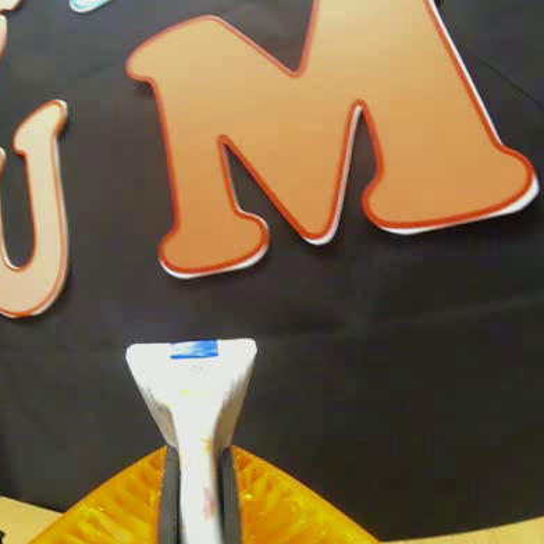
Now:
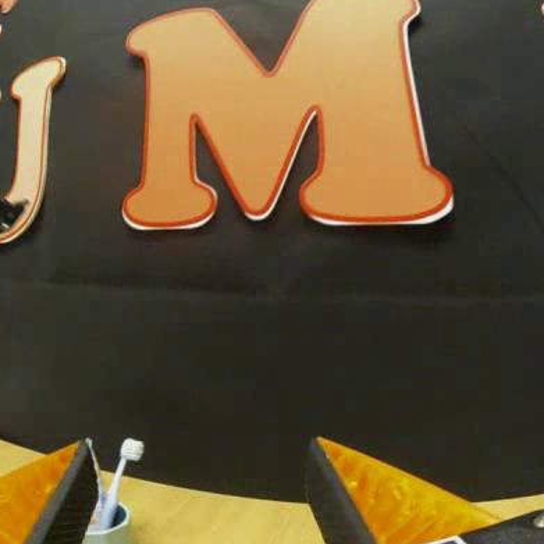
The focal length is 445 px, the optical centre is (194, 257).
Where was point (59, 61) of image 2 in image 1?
[58, 105]
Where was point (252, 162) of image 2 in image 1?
[300, 177]
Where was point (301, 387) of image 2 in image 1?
[406, 426]
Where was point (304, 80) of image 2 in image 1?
[336, 74]
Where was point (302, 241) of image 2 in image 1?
[376, 258]
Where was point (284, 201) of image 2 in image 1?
[347, 215]
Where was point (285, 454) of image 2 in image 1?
[397, 500]
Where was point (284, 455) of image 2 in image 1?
[396, 502]
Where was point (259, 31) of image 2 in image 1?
[271, 30]
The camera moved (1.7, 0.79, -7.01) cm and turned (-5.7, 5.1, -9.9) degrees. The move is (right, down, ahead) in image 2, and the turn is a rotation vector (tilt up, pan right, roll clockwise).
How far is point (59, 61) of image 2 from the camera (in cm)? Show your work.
Same point in image 1: (58, 105)
Lens distortion: too large to triangulate
Depth by eye ~ 58.3 cm
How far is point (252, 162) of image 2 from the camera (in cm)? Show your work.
Same point in image 1: (300, 177)
Lens distortion: too large to triangulate
Depth by eye ~ 45.0 cm
